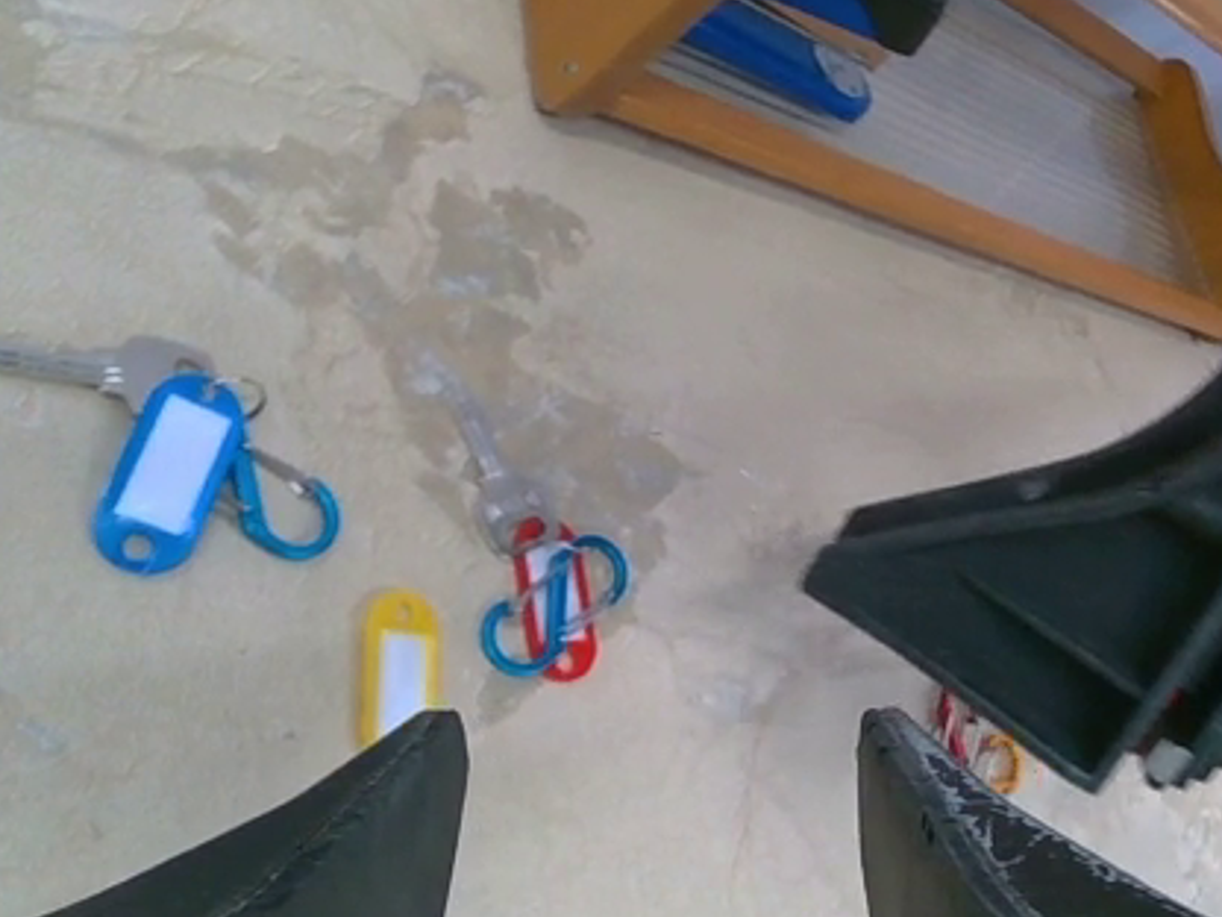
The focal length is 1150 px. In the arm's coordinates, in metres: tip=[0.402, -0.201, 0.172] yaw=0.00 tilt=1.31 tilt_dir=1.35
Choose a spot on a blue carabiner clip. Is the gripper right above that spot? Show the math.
Blue carabiner clip: at (254, 521)
Spot straight below the gripper: (234, 861)
Gap right in the image ≈ -0.011 m
Gap up in the image ≈ 0.078 m
Image right, in the arm's axes = (cos(yaw), sin(yaw)) = (cos(0.00), sin(0.00)) = (1.000, 0.000)
Image up, in the arm's axes = (-sin(yaw), cos(yaw)) = (0.000, 1.000)
Move = gap right * image right + gap up * image up = -0.011 * (1.000, 0.000) + 0.078 * (0.000, 1.000) = (-0.011, 0.078) m
Target = tip + move = (0.402, -0.201) + (-0.011, 0.078) = (0.391, -0.123) m
Distance to move = sqrt((-0.011)^2 + 0.078^2) = 0.079 m
Lined up (within 0.02 m)? 0.079 >= 0.02, so no
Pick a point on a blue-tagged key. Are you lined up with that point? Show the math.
Blue-tagged key: at (189, 433)
Spot straight below the gripper: (234, 861)
Gap right in the image ≈ -0.031 m
Gap up in the image ≈ 0.093 m
Image right, in the arm's axes = (cos(yaw), sin(yaw)) = (cos(0.00), sin(0.00)) = (1.000, 0.000)
Image up, in the arm's axes = (-sin(yaw), cos(yaw)) = (0.000, 1.000)
Move = gap right * image right + gap up * image up = -0.031 * (1.000, 0.000) + 0.093 * (0.000, 1.000) = (-0.031, 0.093) m
Target = tip + move = (0.402, -0.201) + (-0.031, 0.093) = (0.371, -0.108) m
Distance to move = sqrt((-0.031)^2 + 0.093^2) = 0.098 m
Lined up (within 0.02 m)? 0.098 >= 0.02, so no
